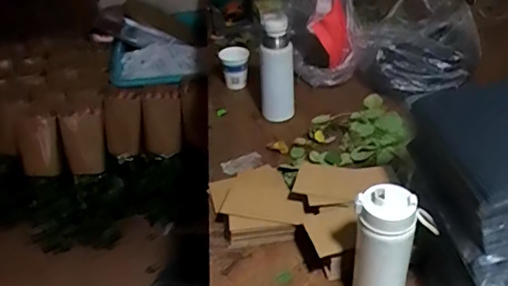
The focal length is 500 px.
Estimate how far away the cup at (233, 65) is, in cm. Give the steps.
Endpoints: (233, 46), (233, 90)
Physical span ≈ 11.1 cm
Span in the image = 90 - 46 = 44 px
Depth = focal length × physical span / span in the image = 500 × 11.1 / 44 = 126.1 cm
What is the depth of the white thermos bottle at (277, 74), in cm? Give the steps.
Endpoints: (275, 13), (278, 122)
Physical span ≈ 23.7 cm
Span in the image = √((278 - 275)² + (122 - 13)²) = 109 px
Depth = focal length × physical span / span in the image = 500 × 23.7 / 109 = 108.7 cm
